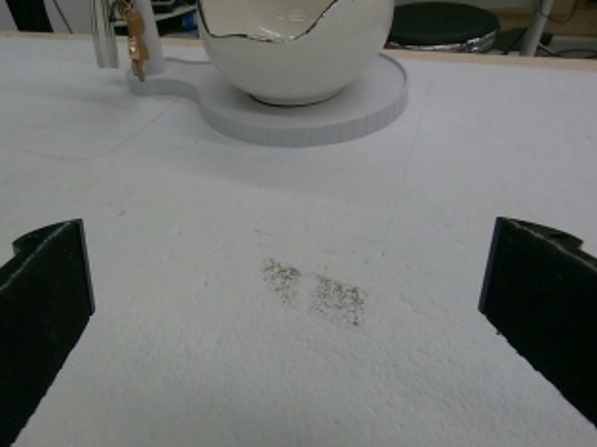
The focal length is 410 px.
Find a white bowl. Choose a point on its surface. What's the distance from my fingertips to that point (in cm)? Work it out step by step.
Where the fingertips would meet: pixel (273, 250), depth ≈ 11.2 cm
White bowl: pixel (293, 42), depth ≈ 24.7 cm
Ahead = object depth − fingertip depth = 24.7 − 11.2 = 13.5 cm
Right of the fingertips ≈ 2.3 cm
Down from the fingertips ≈ -11.4 cm
Distance = √(ahead² + right² + down²) = √(13.5² + 2.3² + (-11.4)²) = 17.8 cm
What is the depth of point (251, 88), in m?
0.29
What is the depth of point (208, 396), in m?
0.16
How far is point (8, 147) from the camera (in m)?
0.33
